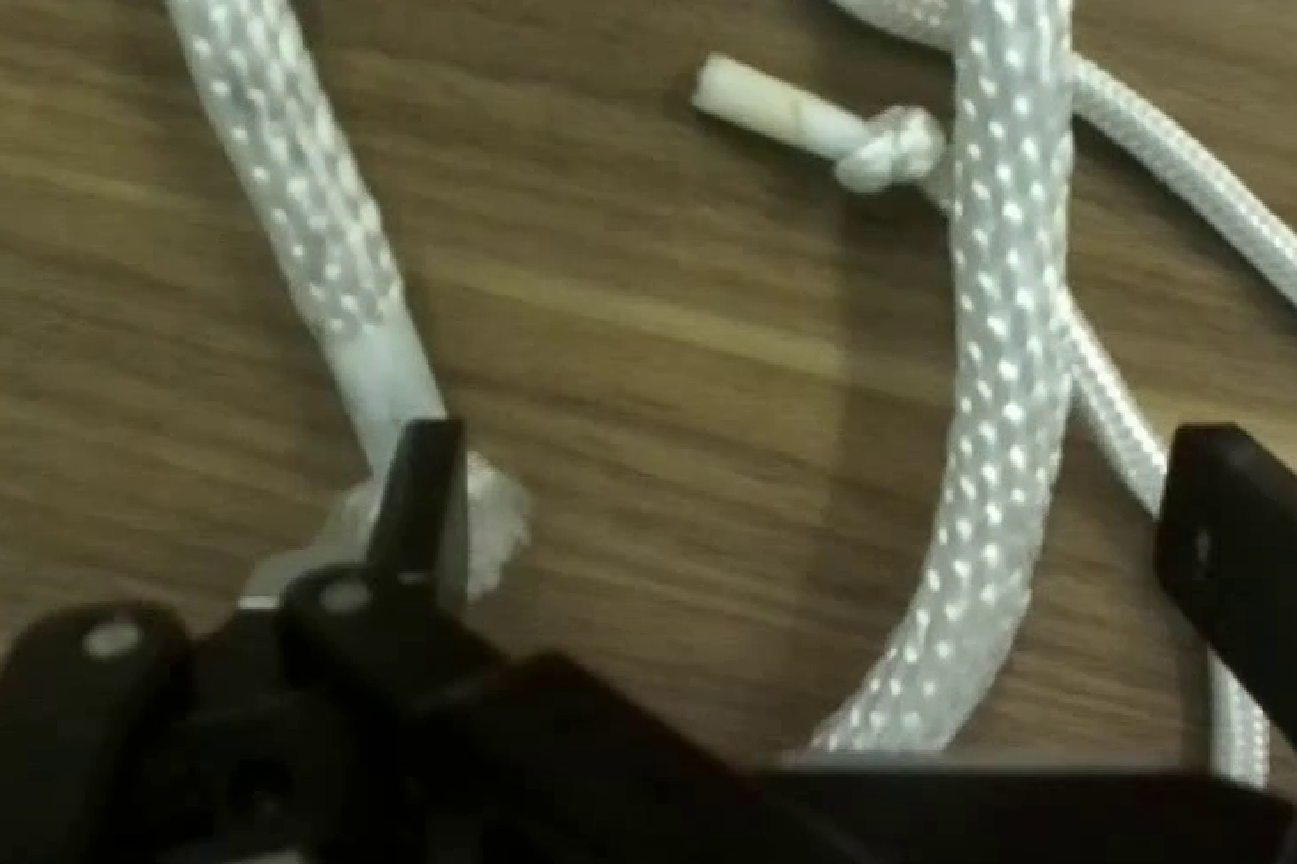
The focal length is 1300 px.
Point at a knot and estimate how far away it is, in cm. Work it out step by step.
Pixel: (902, 149)
Edges: (840, 160), (944, 136)
Apparent size = √((944 - 840)² + (160 - 136)²) = 107 px
Actual size ≈ 1.3 cm
Distance = focal length × actual size / apparent size = 1300 × 1.3 / 107 = 15.8 cm
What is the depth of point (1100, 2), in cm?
16.6
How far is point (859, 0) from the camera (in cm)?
16.1
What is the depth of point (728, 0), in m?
0.16
